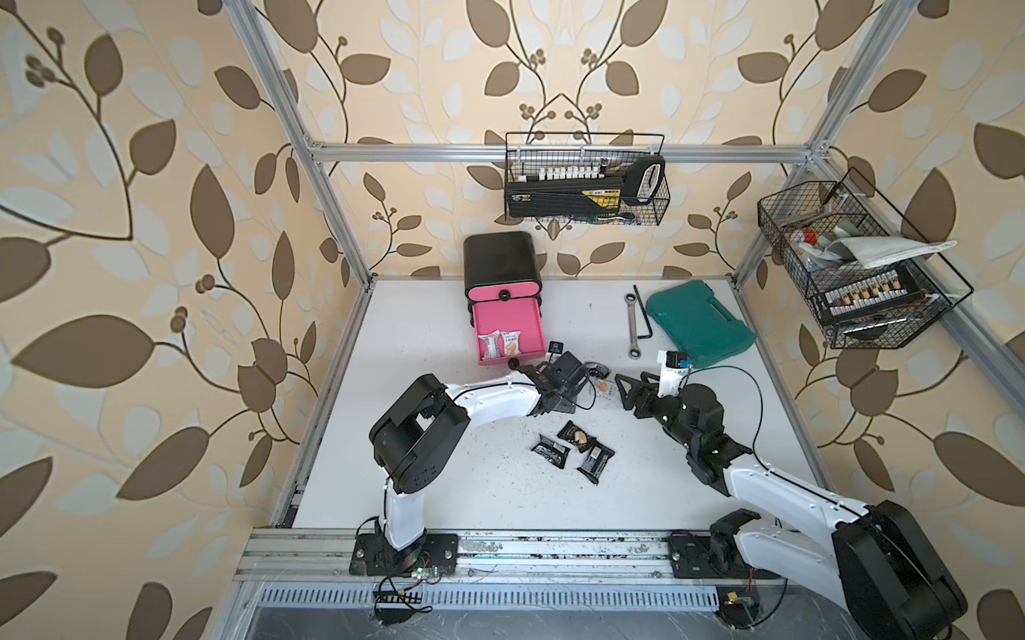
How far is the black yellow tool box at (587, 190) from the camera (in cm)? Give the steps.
Real span ≈ 10.9 cm
Endpoints: (584, 165), (590, 216)
Span in the image = sqrt((590 - 584)^2 + (216 - 165)^2) = 51 px
Focal length ≈ 390 px
Depth = focal length * real span / span in the image = 390 * 10.9 / 51 = 83.4 cm
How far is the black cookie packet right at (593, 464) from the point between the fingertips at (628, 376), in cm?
20.7
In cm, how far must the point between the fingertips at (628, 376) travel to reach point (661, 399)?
11.0
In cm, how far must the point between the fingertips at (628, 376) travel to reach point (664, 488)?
25.1
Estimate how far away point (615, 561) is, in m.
0.756
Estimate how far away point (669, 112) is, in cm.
87.2
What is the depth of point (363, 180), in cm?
100.9
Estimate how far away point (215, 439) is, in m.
0.682
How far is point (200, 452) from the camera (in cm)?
66.5
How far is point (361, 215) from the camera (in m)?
1.098
